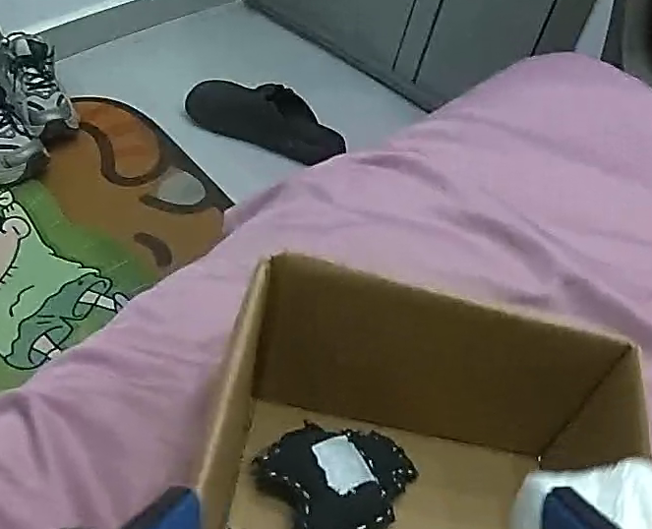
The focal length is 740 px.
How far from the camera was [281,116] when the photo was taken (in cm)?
120.0

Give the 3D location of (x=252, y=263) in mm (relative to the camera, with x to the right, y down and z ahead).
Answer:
(-40, -1, 397)

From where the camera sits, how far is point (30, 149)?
39.84 inches

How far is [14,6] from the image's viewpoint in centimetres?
118.1

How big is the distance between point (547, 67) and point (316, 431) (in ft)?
1.534

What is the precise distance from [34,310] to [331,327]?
708mm

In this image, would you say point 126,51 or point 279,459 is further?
point 126,51

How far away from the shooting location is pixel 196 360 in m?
0.333

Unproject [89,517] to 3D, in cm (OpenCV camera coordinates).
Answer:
(-9.5, 9.9, 26.9)

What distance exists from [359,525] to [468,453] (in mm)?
76

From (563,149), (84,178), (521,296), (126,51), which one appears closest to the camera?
(521,296)

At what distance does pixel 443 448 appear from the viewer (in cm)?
32.8

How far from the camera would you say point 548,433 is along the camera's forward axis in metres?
0.318

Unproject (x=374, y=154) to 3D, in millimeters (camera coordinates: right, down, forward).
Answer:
(31, -72, 475)

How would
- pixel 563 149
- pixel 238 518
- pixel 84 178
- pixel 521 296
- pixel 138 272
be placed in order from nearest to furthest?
1. pixel 238 518
2. pixel 521 296
3. pixel 563 149
4. pixel 138 272
5. pixel 84 178

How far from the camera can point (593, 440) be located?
0.283 metres

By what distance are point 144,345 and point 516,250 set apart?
0.225 m

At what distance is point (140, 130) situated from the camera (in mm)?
1196

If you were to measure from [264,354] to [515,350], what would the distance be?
0.105m

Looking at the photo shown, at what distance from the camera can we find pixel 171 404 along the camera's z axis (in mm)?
314

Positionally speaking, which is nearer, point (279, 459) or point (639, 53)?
point (279, 459)

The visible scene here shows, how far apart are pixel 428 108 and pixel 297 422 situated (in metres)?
1.194

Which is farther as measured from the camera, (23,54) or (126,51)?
(126,51)
